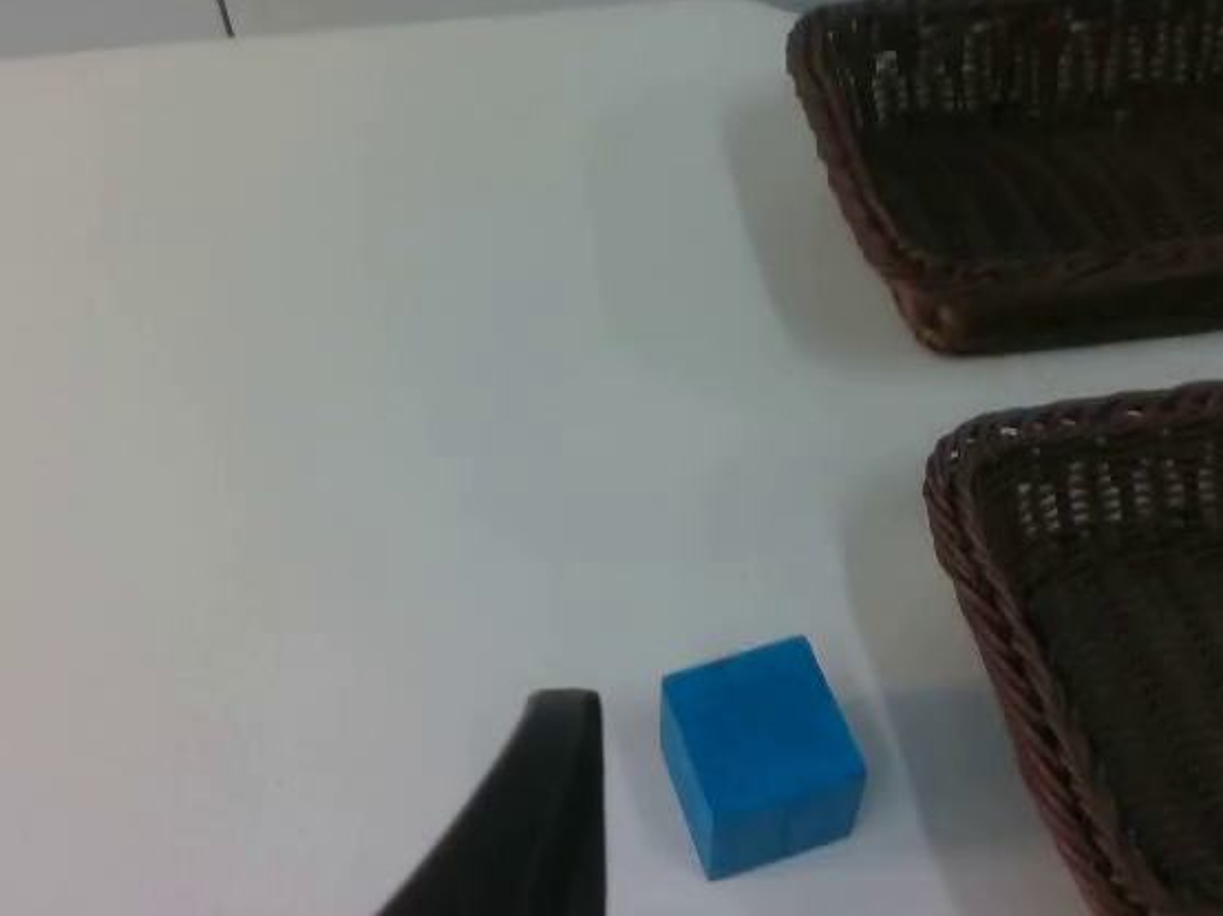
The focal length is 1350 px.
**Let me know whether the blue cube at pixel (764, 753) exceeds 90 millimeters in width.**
nope

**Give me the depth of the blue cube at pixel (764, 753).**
40.4 centimeters

